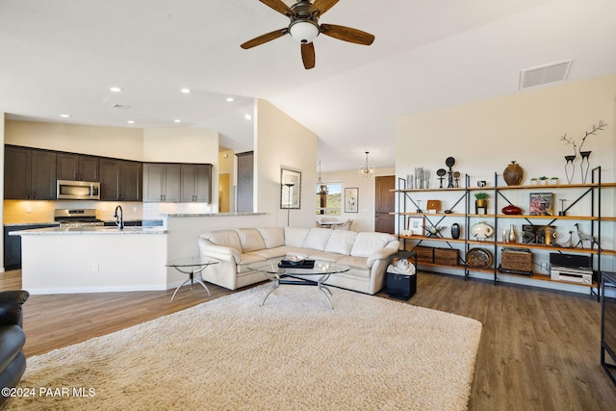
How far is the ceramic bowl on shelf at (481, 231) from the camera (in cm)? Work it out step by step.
Opposite edges: (470, 230), (494, 230)
Actual span: about 39.3 cm
Span in the image = 494 - 470 = 24 px
Focal length: about 260 px
Distance = focal length * actual span / span in the image = 260 * 39.3 / 24 = 425.8 cm
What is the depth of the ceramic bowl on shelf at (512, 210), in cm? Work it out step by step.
Opposite edges: (501, 209), (522, 209)
Actual span: about 33.3 cm
Span in the image = 522 - 501 = 21 px
Distance = focal length * actual span / span in the image = 260 * 33.3 / 21 = 412.3 cm
